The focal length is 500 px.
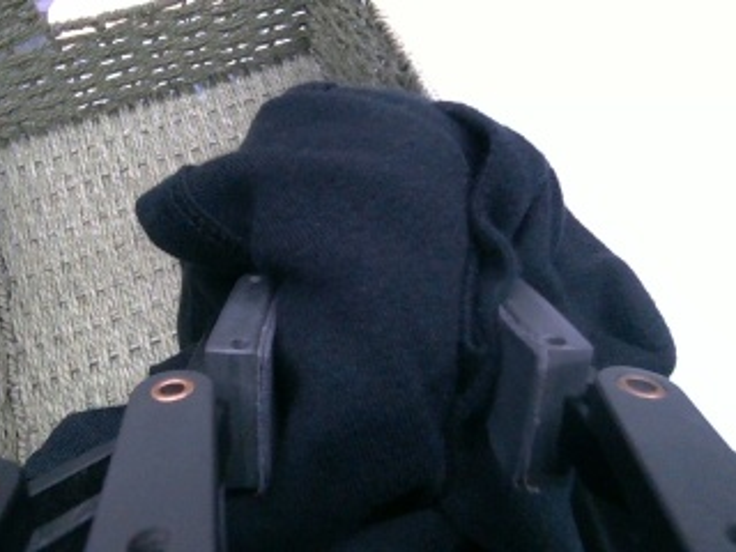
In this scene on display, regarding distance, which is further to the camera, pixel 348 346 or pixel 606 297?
pixel 606 297

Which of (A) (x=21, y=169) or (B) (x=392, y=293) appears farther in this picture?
(A) (x=21, y=169)

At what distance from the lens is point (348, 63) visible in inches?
12.41

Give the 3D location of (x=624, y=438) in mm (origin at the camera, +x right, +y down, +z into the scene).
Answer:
(31, 20, 64)

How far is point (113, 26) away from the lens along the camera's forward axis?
296 millimetres

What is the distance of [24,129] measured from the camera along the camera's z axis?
32.3cm

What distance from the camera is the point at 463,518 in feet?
0.28

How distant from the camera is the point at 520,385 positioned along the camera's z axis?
81 mm

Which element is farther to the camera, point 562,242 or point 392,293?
point 562,242

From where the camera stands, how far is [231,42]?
343 mm

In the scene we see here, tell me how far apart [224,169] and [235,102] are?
0.932 feet

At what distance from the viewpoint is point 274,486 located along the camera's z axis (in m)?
0.08

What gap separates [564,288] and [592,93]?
328 millimetres

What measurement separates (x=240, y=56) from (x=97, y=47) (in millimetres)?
97

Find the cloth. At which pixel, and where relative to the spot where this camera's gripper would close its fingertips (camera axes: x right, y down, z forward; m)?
(387, 286), offset (0.003, -0.005, -0.029)

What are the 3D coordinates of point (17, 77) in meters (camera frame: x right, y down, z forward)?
(-0.221, -0.126, 0.291)

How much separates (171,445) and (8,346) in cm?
28.4

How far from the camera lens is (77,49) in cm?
29.5
